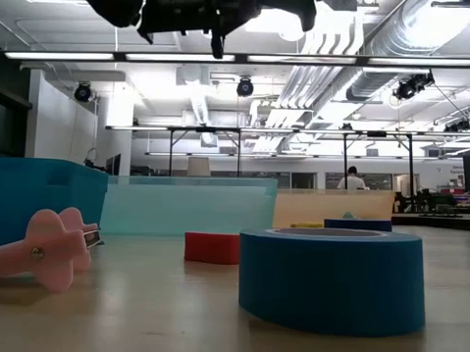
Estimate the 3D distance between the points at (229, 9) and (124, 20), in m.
0.184
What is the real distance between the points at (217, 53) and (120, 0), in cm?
19.4
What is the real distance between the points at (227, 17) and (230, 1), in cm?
2.9
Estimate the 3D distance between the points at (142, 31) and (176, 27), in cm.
6.0
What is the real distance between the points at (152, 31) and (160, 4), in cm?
5.2
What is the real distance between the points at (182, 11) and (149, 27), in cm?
7.2
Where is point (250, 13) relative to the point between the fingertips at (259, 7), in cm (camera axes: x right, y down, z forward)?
-1.5, 0.9, 0.3
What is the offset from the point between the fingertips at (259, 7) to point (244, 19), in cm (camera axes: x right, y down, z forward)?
-2.6, 1.9, 0.4
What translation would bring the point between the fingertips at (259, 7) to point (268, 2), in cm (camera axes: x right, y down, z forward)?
1.1, 0.9, -3.2
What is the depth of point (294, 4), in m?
0.531
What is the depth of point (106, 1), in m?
0.527
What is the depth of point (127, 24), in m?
0.577
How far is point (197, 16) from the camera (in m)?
0.562
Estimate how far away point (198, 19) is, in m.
0.566
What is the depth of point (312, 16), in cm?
55.5
